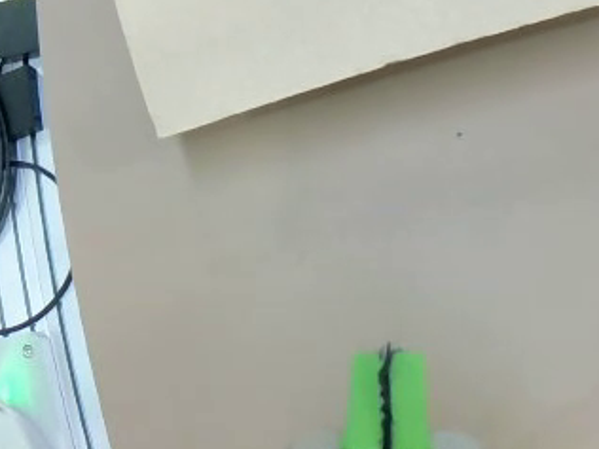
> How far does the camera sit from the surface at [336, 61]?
About 11.9 in.
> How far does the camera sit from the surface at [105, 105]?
About 15.8 in.
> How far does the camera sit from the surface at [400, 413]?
About 4.8 in.
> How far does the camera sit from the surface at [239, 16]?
About 11.9 in.
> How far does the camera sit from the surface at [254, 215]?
About 14.9 in.
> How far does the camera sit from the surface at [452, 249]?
About 14.1 in.
